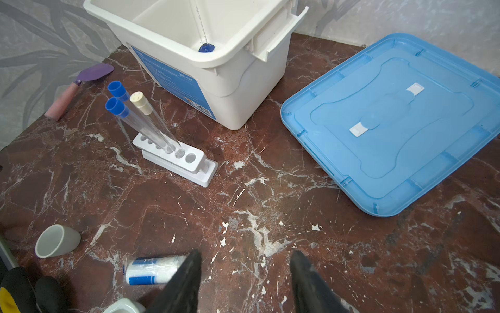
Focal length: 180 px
**Question:** Judging sizes from this photo as if everything were the same distance away, would you overestimate or underestimate the size of the blue lid at column 115, row 87 relative to the blue label at column 174, row 80?
A) overestimate
B) underestimate
**Answer:** A

**Question:** Towing the blue lid at column 115, row 87 and the blue label at column 174, row 80 away from the lens together, is the blue label at column 174, row 80 the trailing one?
A) yes
B) no
**Answer:** B

**Question:** A gripper heading camera-right to come level with the blue label at column 174, row 80 halts here. Which error is this, stopped short or overshot?
A) stopped short
B) overshot
**Answer:** B

